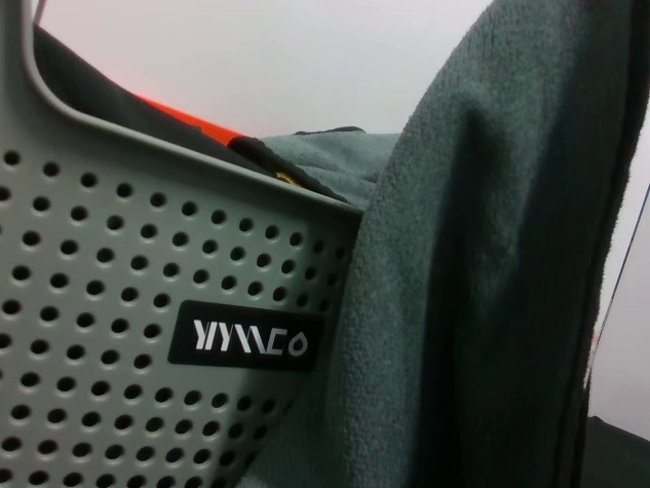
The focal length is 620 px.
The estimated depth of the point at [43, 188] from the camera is 17 centimeters.
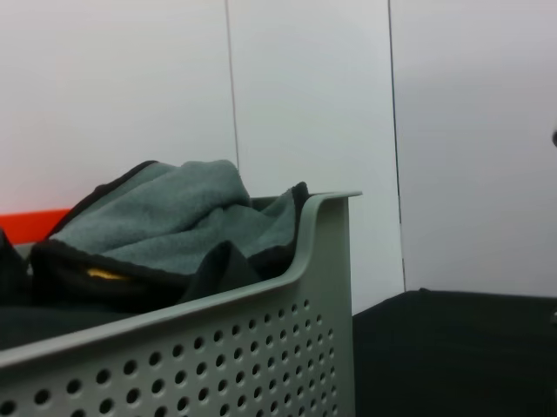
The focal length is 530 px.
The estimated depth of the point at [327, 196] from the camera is 27 centimeters.
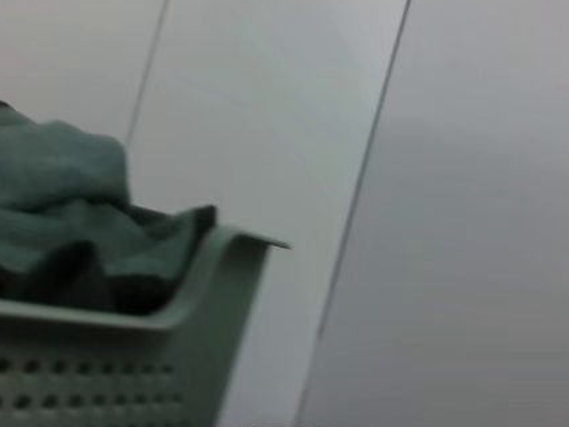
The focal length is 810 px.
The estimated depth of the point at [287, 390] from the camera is 91 centimeters.
